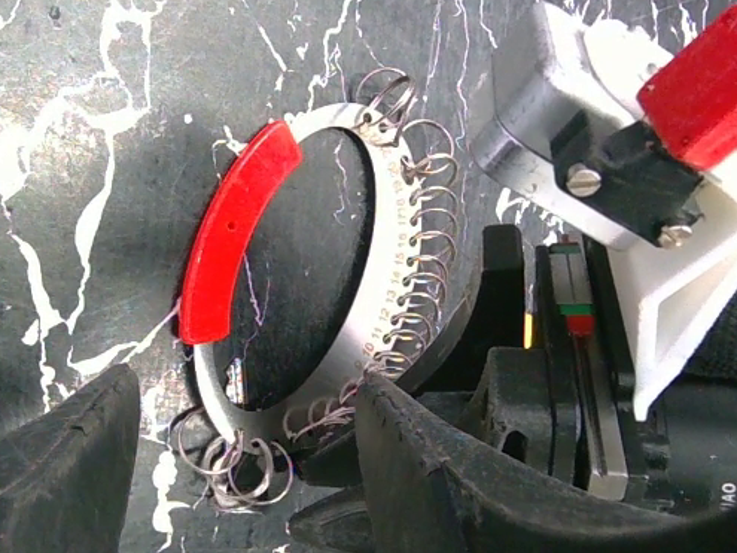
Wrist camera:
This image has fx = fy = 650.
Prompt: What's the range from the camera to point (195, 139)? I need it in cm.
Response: 20.5

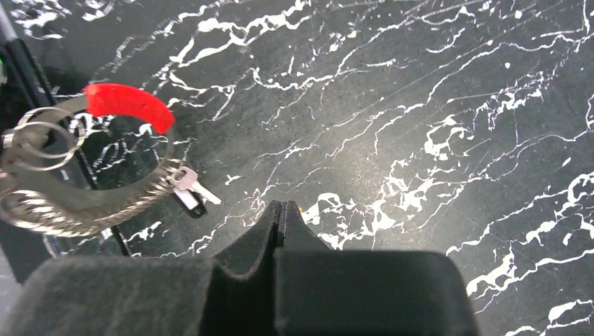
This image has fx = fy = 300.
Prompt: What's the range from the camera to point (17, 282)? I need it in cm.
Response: 32.1

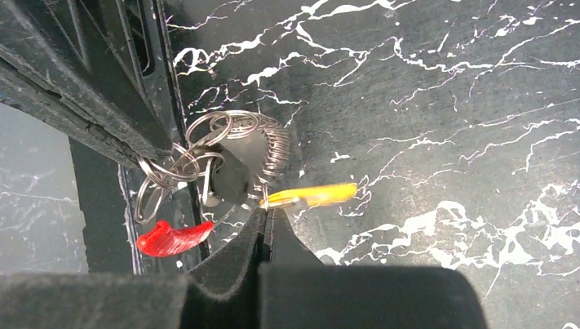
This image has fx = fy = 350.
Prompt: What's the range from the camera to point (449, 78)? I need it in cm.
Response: 29.0

